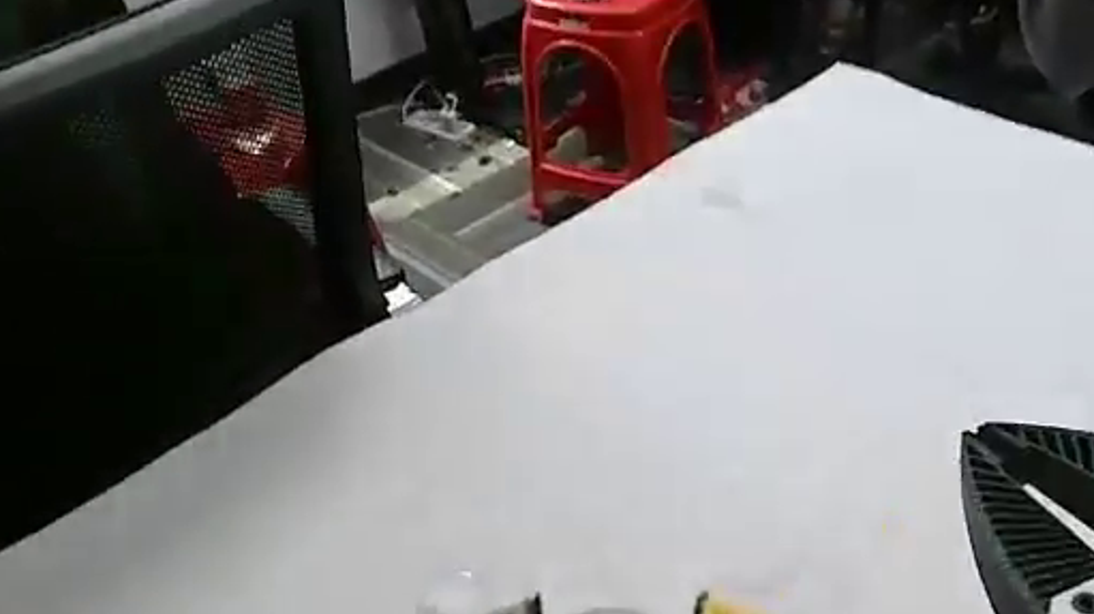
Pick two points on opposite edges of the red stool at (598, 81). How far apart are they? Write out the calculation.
True size ≈ 38.1 cm
Edge pixels: (522, 89), (716, 71)
Size in the image = √((716 - 522)² + (89 - 71)²) = 195 px
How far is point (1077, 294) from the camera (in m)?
0.514
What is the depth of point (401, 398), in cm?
49.6
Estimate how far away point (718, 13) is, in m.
1.937
